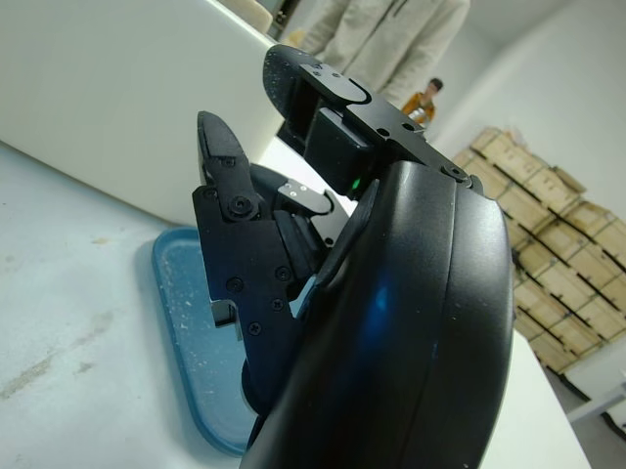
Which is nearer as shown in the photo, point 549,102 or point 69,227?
point 69,227

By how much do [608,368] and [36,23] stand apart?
13.960ft

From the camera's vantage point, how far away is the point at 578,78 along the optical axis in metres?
2.799

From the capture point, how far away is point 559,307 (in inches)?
112.54

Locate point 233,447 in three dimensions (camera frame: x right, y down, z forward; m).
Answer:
(-0.041, 0.128, 0.171)

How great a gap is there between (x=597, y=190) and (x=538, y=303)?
124.2 cm

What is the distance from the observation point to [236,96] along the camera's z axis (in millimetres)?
220

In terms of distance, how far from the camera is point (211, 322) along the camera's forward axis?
0.225m

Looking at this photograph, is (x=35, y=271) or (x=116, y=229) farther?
(x=116, y=229)

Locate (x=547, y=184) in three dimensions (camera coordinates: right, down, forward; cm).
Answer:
(238.9, -44.4, 284.1)

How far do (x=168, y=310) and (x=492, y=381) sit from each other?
204 mm

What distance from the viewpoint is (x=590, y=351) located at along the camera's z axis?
2.757m

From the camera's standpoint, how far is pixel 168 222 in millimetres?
272

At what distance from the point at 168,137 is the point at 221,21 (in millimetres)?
91

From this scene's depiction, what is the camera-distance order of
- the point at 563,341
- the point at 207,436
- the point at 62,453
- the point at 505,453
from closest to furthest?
the point at 62,453
the point at 207,436
the point at 505,453
the point at 563,341

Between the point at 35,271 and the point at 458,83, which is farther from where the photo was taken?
the point at 458,83

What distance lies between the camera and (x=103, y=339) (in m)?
0.177

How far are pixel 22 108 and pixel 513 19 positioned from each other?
4.295 metres

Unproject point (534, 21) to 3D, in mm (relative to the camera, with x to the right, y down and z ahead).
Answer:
(2385, -2137, 2931)

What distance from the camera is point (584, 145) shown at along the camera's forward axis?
111.18 inches

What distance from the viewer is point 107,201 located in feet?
0.814

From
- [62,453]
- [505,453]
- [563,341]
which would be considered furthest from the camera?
[563,341]

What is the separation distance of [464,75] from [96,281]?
13.632 feet
